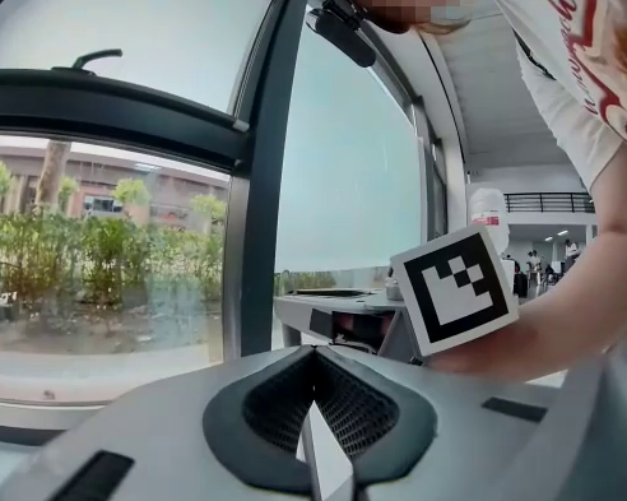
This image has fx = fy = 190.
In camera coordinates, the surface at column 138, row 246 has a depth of 12.5 in.
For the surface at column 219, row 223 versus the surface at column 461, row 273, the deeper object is the surface at column 219, row 223.
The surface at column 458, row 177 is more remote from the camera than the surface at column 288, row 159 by 67.3 in.
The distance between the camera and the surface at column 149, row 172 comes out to 12.5 in.
